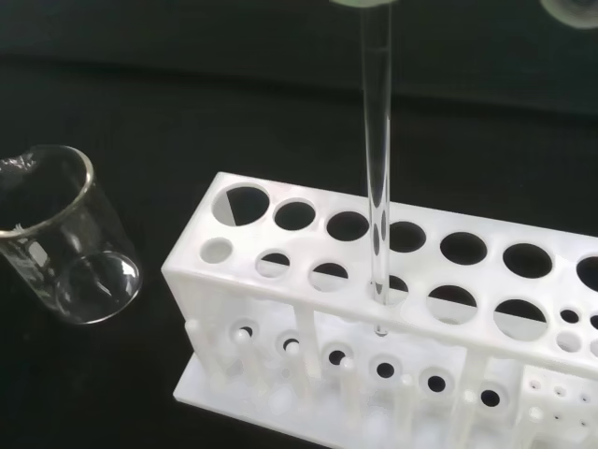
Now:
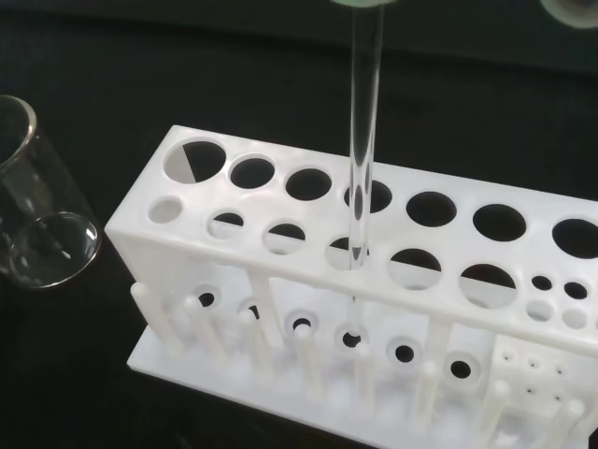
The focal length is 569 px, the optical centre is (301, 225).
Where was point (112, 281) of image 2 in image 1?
[154, 318]
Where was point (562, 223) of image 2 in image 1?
[585, 260]
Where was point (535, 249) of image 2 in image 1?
[562, 285]
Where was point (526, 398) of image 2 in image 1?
[554, 424]
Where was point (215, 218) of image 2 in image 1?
[263, 258]
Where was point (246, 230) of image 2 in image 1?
[292, 269]
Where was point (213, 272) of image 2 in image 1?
[251, 307]
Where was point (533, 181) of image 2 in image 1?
[549, 217]
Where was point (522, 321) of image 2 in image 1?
[554, 352]
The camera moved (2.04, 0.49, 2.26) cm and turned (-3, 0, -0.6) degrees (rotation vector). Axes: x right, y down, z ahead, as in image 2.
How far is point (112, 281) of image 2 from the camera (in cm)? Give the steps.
Same point in image 1: (154, 318)
Lens distortion: small
Corrected for the turn = (154, 318) rotated by (3, 0, 0.6) degrees = (154, 286)
Disparity in x = 154 − 112 = 42 px
Pixels from centre = 154 − 301 = -147 px
Depth = (focal length × move right − pixels from centre × move ahead) ÷ disparity = (569 × 2.04 − (-147) × 2.26) ÷ 42 = (1160.76 − (-332.22)) ÷ 42 = 1492.98 ÷ 42 = 35.5 cm
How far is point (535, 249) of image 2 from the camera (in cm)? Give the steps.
Same point in image 1: (562, 285)
Lens distortion: small
Corrected for the turn = (562, 285) rotated by (3, 0, 0.6) degrees = (560, 258)
Disparity in x = 560 − 535 = 25 px
Pixels from centre = 560 − 301 = 259 px
Depth = (focal length × move right − pixels from centre × move ahead) ÷ disparity = (569 × 2.04 − 259 × 2.26) ÷ 25 = (1160.76 − 585.34) ÷ 25 = 575.42 ÷ 25 = 23.0 cm
